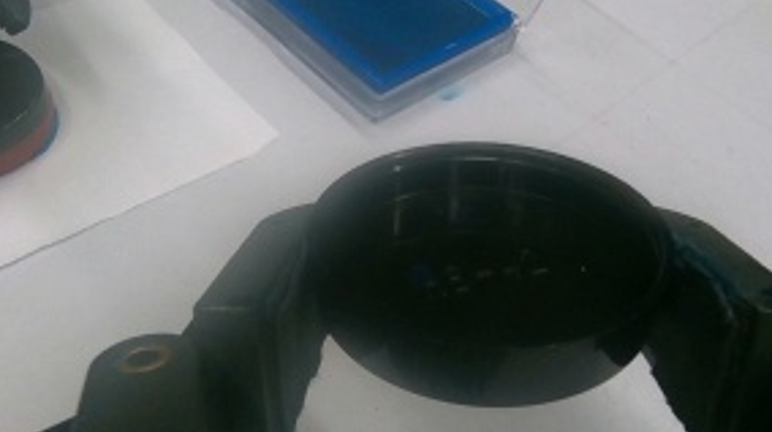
required jaw opening for the round black dome-shaped cap ... 2 in
more distant of the round black dome-shaped cap / the small white paper sheet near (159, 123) ... the small white paper sheet
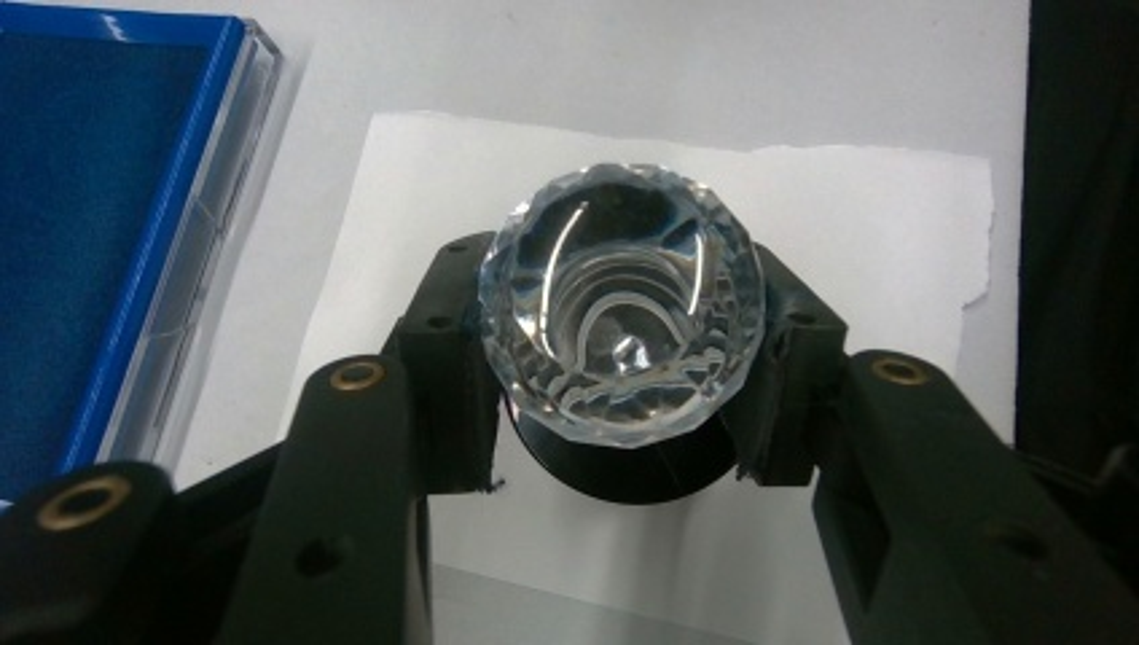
required jaw opening for the faceted crystal knob ... 2 in
more distant of the small white paper sheet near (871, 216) / the faceted crystal knob ... the small white paper sheet
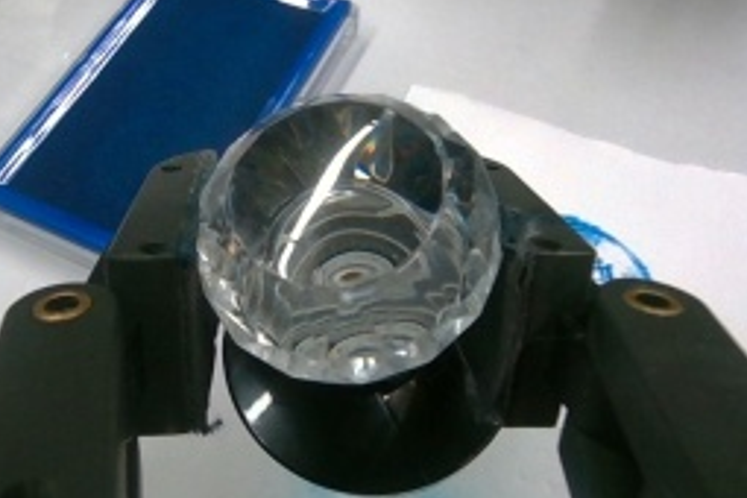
more distant of the faceted crystal knob / the small white paper sheet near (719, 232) ... the small white paper sheet
